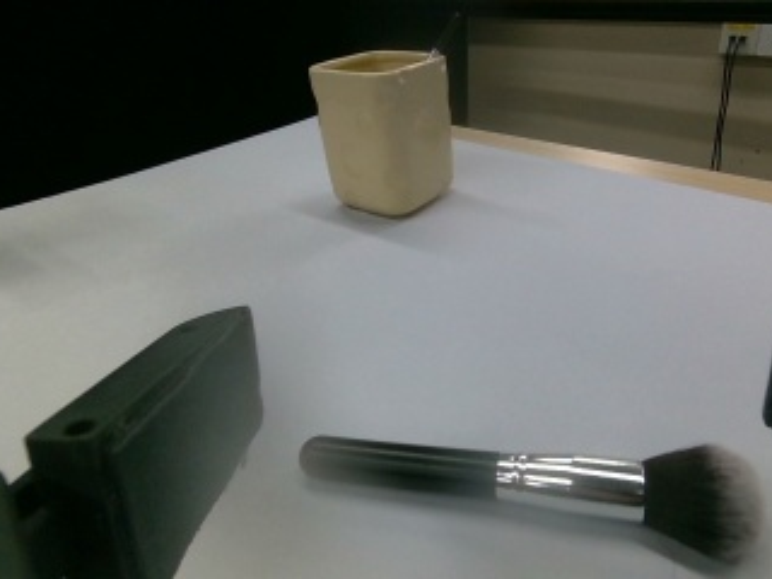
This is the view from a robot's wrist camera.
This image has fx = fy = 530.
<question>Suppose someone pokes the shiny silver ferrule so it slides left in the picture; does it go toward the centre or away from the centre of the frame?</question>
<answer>toward the centre</answer>
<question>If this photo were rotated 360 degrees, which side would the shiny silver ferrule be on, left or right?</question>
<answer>right</answer>
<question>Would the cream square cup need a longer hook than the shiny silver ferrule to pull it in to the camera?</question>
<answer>yes</answer>
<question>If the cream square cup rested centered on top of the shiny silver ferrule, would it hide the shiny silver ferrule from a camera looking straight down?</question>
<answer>yes</answer>
